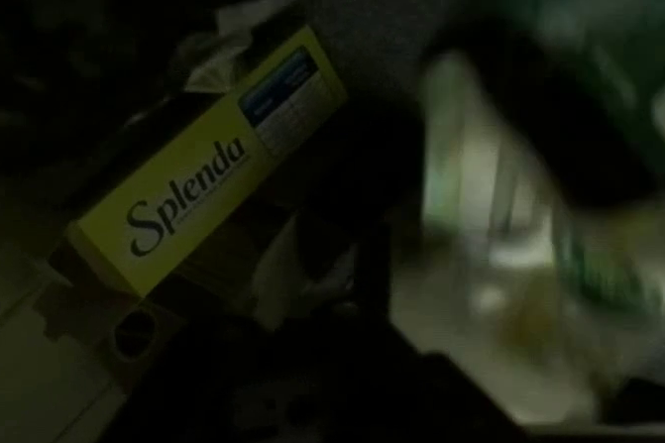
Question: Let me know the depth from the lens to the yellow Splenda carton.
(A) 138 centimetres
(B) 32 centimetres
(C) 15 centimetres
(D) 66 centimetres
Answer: (B) 32 centimetres

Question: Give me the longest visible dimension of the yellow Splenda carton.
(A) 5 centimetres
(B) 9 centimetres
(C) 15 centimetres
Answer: (C) 15 centimetres

